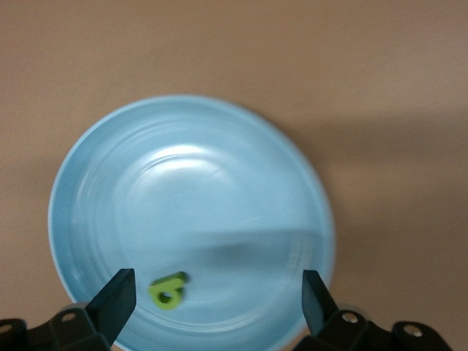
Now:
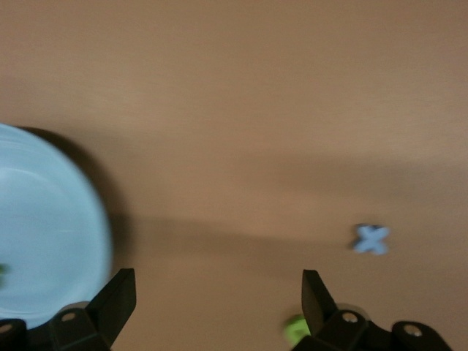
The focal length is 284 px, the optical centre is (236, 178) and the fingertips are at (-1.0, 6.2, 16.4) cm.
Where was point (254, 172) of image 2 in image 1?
out of view
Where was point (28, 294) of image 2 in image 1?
[213, 303]
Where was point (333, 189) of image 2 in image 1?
out of view
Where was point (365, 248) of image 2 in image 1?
out of view
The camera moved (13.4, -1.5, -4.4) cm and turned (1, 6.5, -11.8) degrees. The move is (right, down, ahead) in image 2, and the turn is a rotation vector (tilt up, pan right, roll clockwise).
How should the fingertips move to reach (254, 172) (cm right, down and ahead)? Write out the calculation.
In image 1: out of view, so can't triangulate
Estimated depth ~ 24.3 cm
Right of the camera = (x - centre x) * depth / focal length = (254 - 236) * 24.3 / 284 = 1.5 cm
Down from the camera = (y - centre y) * depth / focal length = (172 - 178) * 24.3 / 284 = -0.5 cm
Offset = (right, down, depth) - fingertips = (1.5, -0.5, 24.3) - (-1.0, 6.2, 16.4) = (2.5, -6.7, 7.9) cm
If I closed now, would that point be between the fingertips? no
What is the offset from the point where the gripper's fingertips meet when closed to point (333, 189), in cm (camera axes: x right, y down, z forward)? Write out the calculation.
In image 1: out of view, so can't triangulate
Estimated depth ~ 24.3 cm
Right of the camera = (x - centre x) * depth / focal length = (333 - 236) * 24.3 / 284 = 8.3 cm
Down from the camera = (y - centre y) * depth / focal length = (189 - 178) * 24.3 / 284 = 0.9 cm
Offset = (right, down, depth) - fingertips = (8.3, 0.9, 24.3) - (-1.0, 6.2, 16.4) = (9.3, -5.3, 7.9) cm
If I closed now, would that point be between the fingertips? no
